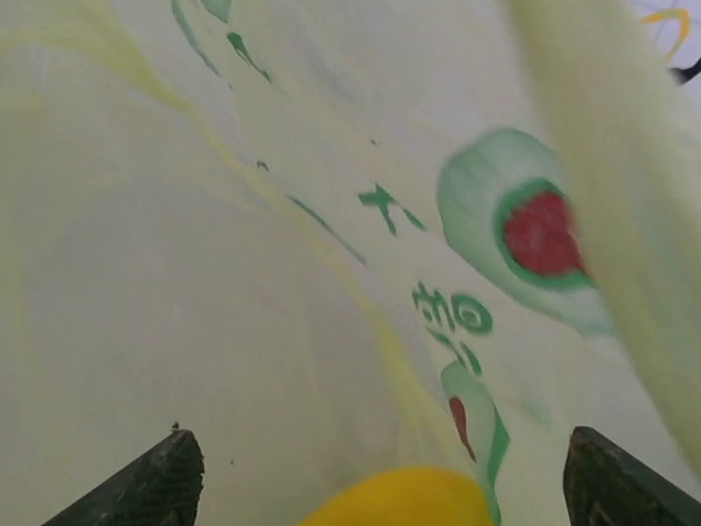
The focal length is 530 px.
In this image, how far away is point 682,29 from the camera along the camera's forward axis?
40.5 centimetres

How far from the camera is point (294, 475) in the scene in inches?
11.38

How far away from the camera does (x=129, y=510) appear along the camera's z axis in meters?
0.070

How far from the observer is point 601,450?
80mm

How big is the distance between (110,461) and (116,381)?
0.057 m

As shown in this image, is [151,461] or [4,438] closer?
[151,461]

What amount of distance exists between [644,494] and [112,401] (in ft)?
0.997

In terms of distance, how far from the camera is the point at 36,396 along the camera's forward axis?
11.97 inches

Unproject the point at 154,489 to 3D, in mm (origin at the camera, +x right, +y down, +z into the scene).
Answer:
(-28, 33, 77)

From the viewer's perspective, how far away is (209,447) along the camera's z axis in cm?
29.4

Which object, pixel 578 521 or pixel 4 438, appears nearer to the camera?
pixel 578 521

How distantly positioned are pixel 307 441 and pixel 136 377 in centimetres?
11.0

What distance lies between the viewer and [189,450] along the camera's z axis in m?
0.090

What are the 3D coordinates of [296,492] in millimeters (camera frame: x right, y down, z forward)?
(-28, 121, 281)

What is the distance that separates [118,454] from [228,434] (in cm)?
5.7

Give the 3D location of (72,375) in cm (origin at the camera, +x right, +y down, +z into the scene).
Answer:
(-16.5, 6.7, 32.0)

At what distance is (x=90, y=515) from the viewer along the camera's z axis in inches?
2.59

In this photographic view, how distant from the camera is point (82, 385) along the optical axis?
12.42 inches

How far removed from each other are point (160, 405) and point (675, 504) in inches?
11.59

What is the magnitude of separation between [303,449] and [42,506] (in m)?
0.128
